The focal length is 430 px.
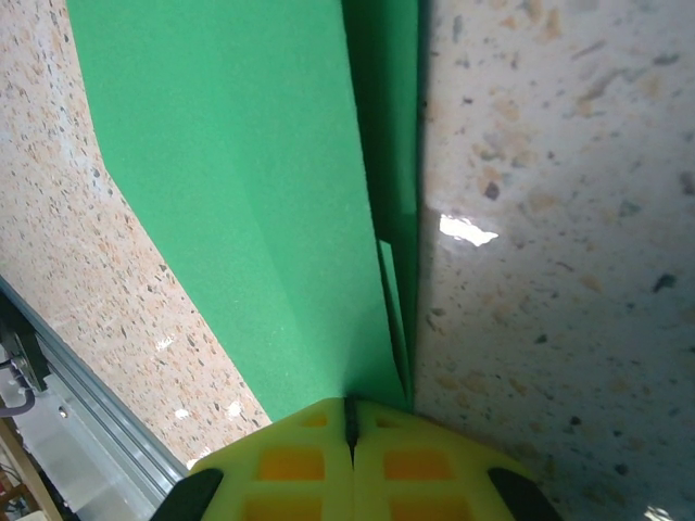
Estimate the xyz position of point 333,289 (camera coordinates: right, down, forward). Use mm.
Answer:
(-3, 4, 78)

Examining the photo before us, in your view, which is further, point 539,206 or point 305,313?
point 305,313

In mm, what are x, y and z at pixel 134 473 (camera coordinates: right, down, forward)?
(-137, 134, 269)

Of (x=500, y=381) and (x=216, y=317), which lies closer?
(x=500, y=381)

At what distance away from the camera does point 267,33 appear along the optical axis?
6.4 centimetres

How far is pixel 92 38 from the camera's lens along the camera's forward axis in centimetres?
9.9

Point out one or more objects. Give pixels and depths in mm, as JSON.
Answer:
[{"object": "paper", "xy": [251, 195], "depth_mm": 84}]

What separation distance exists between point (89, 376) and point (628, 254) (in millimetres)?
284

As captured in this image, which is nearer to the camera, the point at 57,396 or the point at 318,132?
the point at 318,132

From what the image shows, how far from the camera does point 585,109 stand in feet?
0.150

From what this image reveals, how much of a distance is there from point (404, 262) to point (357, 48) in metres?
0.031

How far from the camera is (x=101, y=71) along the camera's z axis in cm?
10.2

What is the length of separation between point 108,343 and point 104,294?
1.45 inches

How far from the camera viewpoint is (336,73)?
59mm

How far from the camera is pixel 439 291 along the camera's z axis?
6.7cm

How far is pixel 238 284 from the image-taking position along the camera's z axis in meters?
0.101

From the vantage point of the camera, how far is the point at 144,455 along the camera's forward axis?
9.33 inches

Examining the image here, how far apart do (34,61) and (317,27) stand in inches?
4.73
